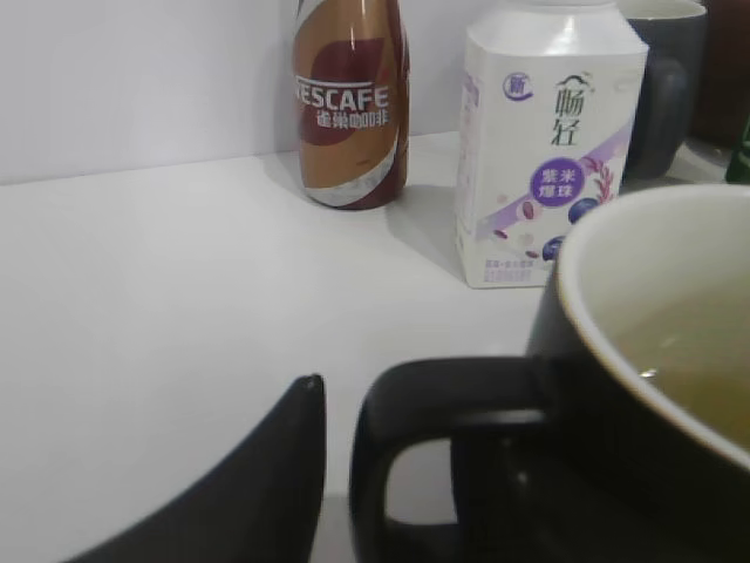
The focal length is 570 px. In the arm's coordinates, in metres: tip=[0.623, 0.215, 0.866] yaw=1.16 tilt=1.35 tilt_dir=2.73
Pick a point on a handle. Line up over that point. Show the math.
Handle: at (434, 434)
Where the gripper would land: (380, 539)
Offset right in the image ≈ 0.006 m
Offset up in the image ≈ -0.022 m (measured in the arm's xy plane; from this camera angle, the point appears above the landing spot)
Image right, in the arm's axes = (cos(yaw), sin(yaw)) = (cos(1.16), sin(1.16)) = (0.399, 0.917)
Image up, in the arm's axes = (-sin(yaw), cos(yaw)) = (-0.917, 0.399)
Move = offset right · image right + offset up · image up = 0.006 · (0.399, 0.917) + (-0.022) · (-0.917, 0.399) = (0.023, -0.003) m
Target = tip + move = (0.623, 0.215) + (0.023, -0.003) = (0.646, 0.212) m
Distance to move = √(0.023² + (-0.003)²) = 0.023 m
Lined up before the move (within 0.02 m)? 0.023 ≥ 0.02, so no
